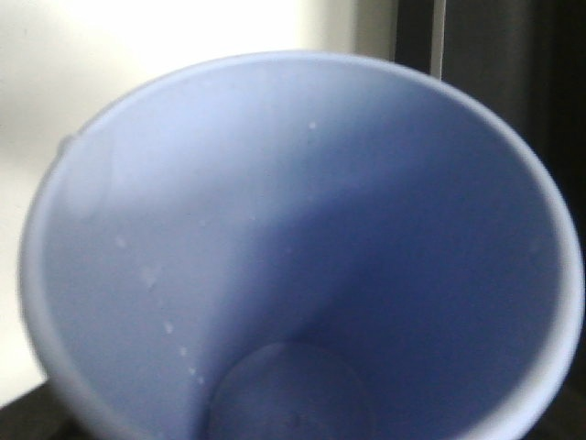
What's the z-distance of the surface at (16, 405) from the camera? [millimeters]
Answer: 67 mm or so.
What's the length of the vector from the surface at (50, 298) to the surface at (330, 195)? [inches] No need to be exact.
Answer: approx 3 in
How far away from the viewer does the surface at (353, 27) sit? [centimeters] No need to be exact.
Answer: 35 cm.
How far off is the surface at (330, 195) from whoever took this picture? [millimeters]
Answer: 121 mm.
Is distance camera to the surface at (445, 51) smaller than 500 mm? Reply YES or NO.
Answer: YES
